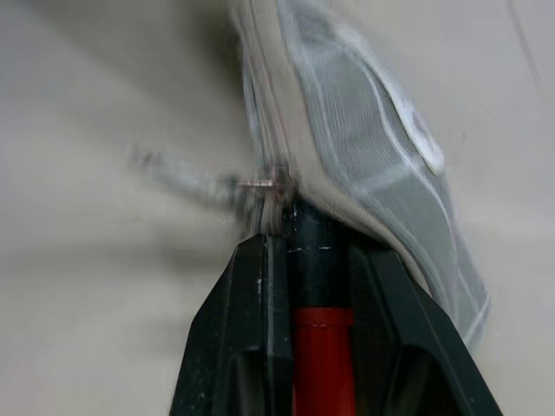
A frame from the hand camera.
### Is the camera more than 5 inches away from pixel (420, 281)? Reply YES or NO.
NO.

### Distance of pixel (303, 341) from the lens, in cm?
Roughly 7.8 centimeters.

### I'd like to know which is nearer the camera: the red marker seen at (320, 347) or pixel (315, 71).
The red marker seen at (320, 347).

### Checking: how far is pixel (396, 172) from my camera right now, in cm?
Roughly 9.9 centimeters.

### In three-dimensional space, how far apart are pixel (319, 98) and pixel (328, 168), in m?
Roughly 0.024 meters.

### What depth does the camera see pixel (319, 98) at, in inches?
Roughly 3.8 inches.

